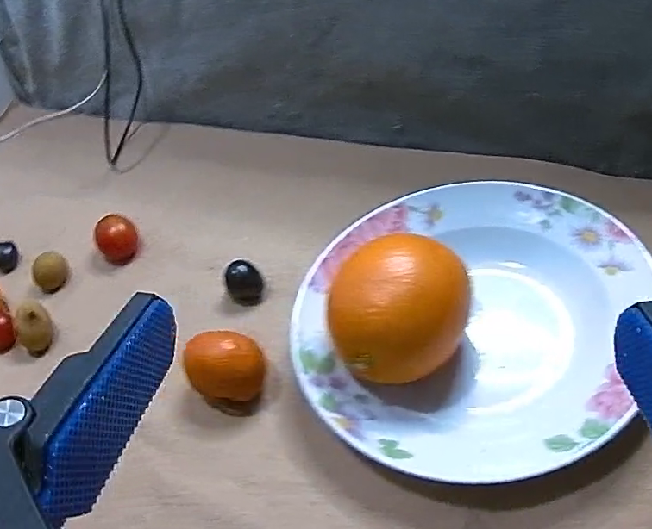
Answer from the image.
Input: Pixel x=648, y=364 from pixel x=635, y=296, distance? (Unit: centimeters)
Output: 16.0
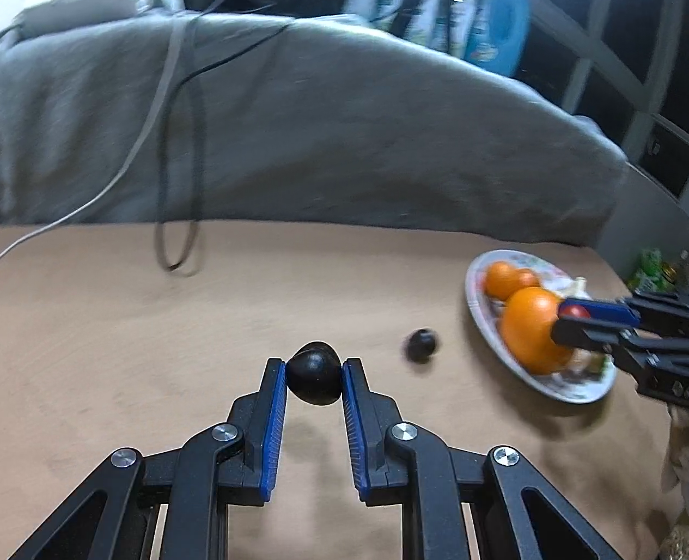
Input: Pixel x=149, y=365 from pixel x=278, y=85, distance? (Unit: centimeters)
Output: 22.3
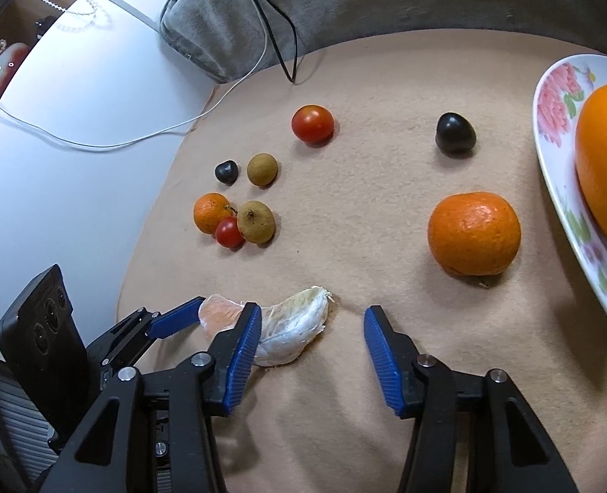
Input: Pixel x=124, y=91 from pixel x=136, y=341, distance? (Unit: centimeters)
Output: 38.4
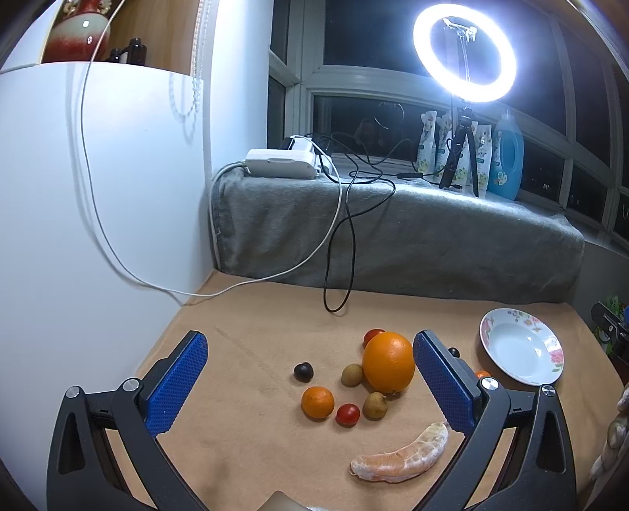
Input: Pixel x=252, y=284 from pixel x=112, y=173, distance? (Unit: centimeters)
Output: 31.4
